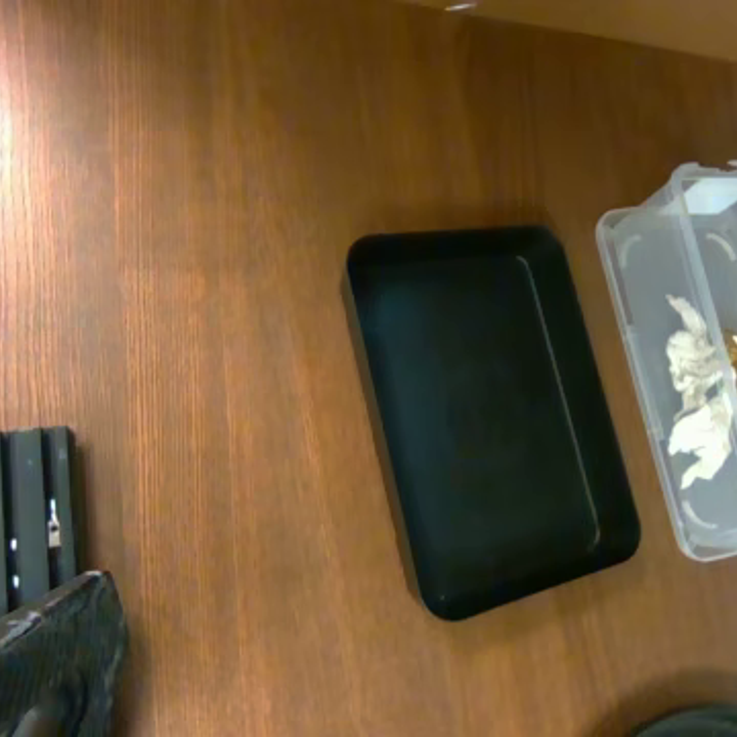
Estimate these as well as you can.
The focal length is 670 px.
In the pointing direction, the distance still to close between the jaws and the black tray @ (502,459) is 359 mm.
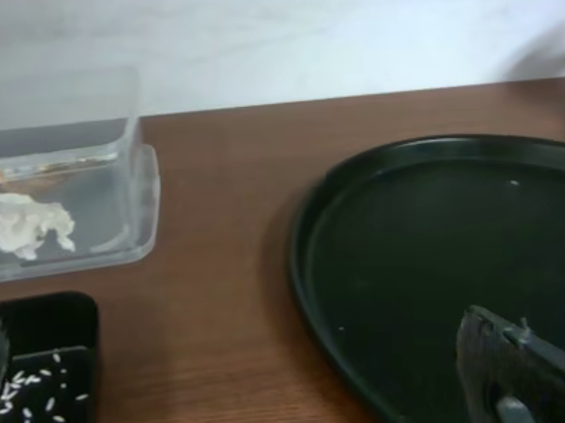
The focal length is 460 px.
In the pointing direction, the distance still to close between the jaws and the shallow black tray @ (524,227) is 247 mm.
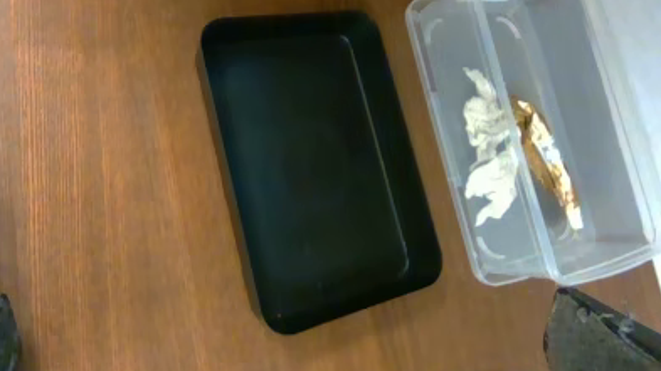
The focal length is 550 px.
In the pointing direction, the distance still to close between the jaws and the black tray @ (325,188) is 374 mm.
